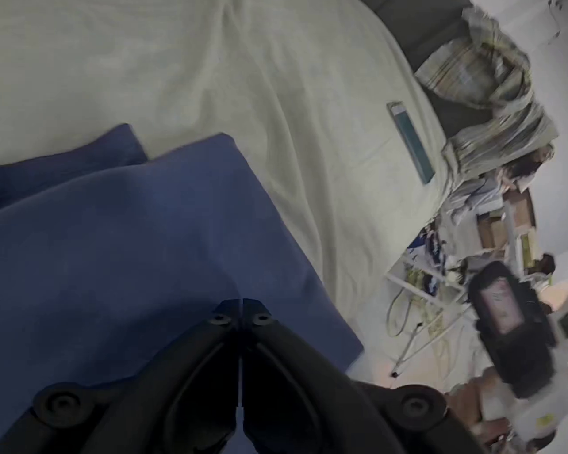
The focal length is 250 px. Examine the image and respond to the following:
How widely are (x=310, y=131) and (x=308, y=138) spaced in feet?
0.040

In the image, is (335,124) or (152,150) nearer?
(152,150)

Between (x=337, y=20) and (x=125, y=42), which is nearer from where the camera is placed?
(x=125, y=42)

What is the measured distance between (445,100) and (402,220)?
40.6cm

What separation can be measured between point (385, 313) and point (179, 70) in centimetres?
140.8

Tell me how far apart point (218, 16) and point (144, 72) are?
12.5 centimetres

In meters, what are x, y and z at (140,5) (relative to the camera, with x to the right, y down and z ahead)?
(-0.125, -0.204, 0.142)

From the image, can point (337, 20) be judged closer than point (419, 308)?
Yes

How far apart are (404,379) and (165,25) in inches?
73.50

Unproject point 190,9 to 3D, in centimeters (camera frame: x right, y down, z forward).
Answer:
(-8.5, -21.7, 17.5)

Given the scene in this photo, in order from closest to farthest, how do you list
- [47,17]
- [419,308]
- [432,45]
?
[47,17], [432,45], [419,308]

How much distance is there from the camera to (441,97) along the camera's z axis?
49.8cm

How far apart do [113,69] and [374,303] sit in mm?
1334

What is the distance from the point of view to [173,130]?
0.152 m

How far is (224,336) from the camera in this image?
8.1 cm

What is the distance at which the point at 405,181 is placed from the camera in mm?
372

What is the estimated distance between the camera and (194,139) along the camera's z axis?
160 millimetres

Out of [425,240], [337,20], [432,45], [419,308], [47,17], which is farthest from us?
[425,240]

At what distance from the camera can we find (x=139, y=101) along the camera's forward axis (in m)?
0.139

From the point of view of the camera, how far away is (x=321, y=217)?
22.3cm

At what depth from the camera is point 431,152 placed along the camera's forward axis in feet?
1.577

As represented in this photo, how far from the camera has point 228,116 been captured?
0.595ft

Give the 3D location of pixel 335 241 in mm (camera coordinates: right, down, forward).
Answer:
(46, 14, 226)
